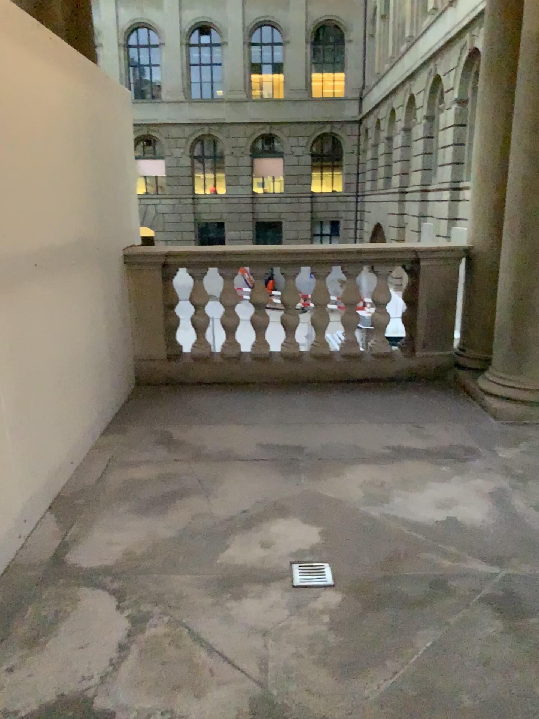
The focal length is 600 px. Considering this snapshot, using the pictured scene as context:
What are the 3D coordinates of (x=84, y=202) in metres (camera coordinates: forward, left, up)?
(3.32, 1.03, 0.83)

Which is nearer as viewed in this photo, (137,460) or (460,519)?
(460,519)

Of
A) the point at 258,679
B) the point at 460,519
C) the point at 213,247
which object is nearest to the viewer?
the point at 258,679

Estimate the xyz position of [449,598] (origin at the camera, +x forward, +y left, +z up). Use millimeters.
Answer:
(2008, -609, -831)

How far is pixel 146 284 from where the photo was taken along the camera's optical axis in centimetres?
428

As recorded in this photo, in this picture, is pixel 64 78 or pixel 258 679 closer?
pixel 258 679

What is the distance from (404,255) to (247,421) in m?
1.69

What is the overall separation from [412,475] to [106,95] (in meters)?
2.96

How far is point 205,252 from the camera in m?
4.21

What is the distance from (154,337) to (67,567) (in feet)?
7.85

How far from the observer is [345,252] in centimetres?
421

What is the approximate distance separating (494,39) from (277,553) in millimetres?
3466

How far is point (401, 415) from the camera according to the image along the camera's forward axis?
370cm

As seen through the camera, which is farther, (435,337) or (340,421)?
(435,337)

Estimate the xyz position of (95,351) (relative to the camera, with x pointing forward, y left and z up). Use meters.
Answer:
(3.47, 1.01, 0.00)

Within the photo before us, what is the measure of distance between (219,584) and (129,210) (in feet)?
9.47

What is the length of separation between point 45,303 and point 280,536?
1467mm

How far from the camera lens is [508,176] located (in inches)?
152

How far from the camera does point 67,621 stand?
1.92 m

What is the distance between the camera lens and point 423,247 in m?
4.20

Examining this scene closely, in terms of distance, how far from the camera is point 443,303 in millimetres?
4289

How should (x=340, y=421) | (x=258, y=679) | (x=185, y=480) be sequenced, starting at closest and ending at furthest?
(x=258, y=679)
(x=185, y=480)
(x=340, y=421)

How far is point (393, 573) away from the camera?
2148 millimetres
